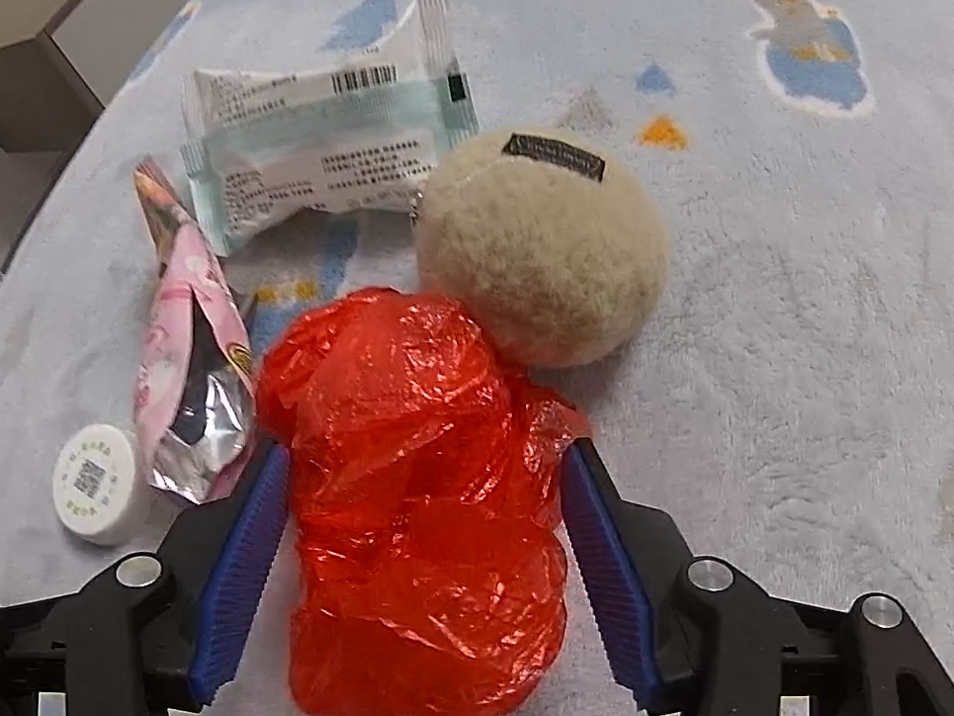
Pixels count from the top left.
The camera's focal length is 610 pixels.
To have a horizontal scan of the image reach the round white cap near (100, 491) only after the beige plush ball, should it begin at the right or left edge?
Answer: right
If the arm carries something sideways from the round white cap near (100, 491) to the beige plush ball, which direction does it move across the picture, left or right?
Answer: right
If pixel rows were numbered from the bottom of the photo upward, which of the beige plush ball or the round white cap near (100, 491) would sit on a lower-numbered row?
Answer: the round white cap
